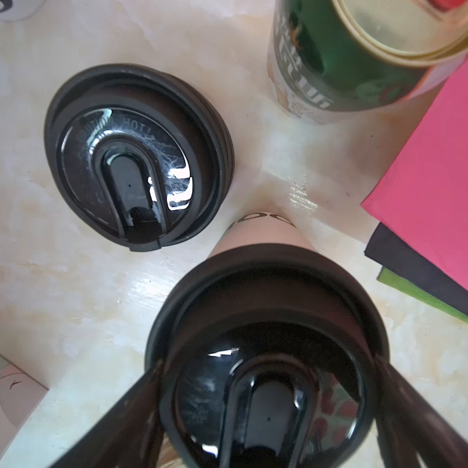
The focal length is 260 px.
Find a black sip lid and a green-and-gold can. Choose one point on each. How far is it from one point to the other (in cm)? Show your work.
Black sip lid: at (139, 148), depth ~ 11.9 cm
Green-and-gold can: at (357, 55), depth ~ 7.1 cm
Offset across the image ~ 8.3 cm
Depth offset = 11.9 - 7.1 = 4.8 cm
Distance = sqrt(offset across the image**2 + depth offset**2) = sqrt(8.3**2 + 4.8**2) = 9.6 cm
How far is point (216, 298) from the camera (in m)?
0.08
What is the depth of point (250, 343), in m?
0.08
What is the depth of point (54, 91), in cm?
16.4
